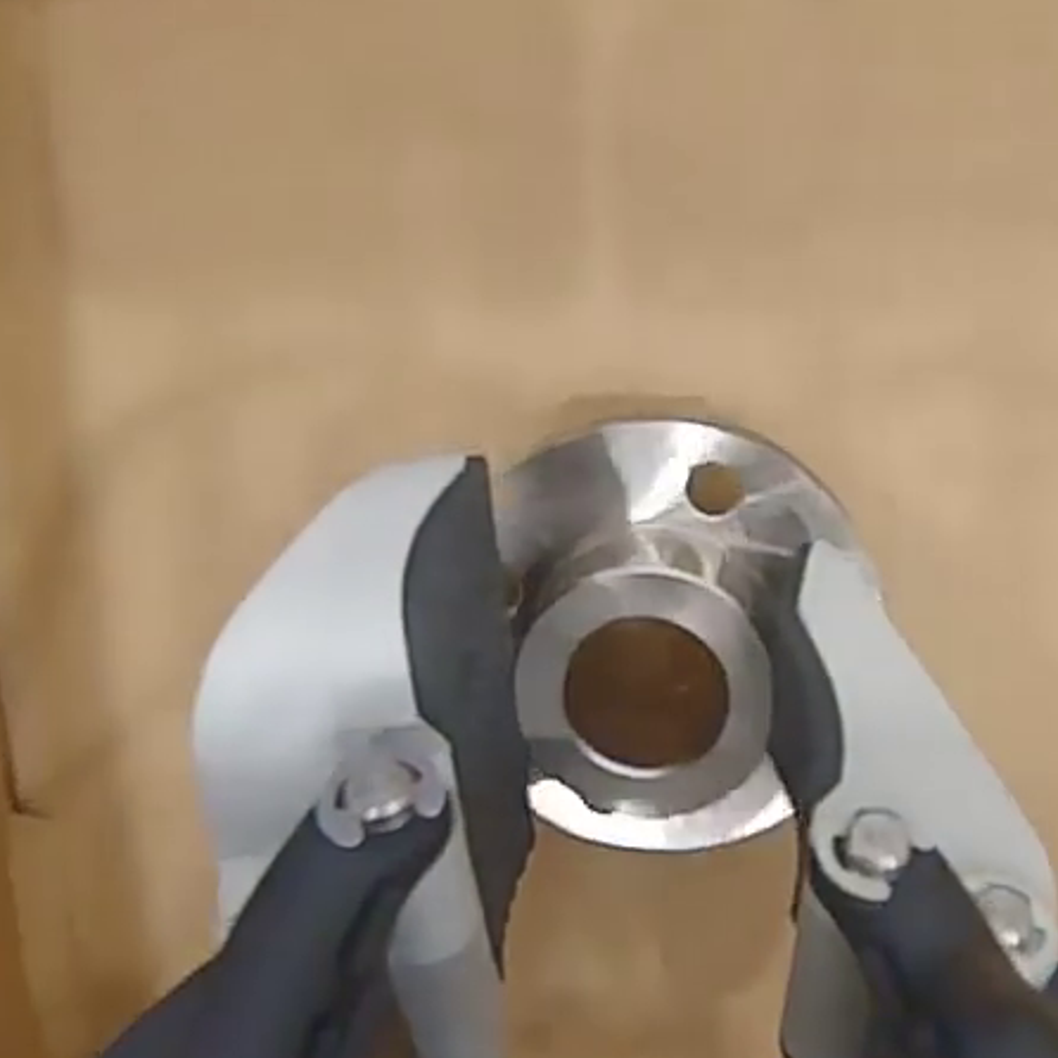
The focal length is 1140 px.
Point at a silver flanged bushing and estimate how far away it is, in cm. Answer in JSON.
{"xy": [641, 539], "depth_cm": 13.4}
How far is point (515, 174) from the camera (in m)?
0.152
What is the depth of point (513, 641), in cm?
13.3
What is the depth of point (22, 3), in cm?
14.9
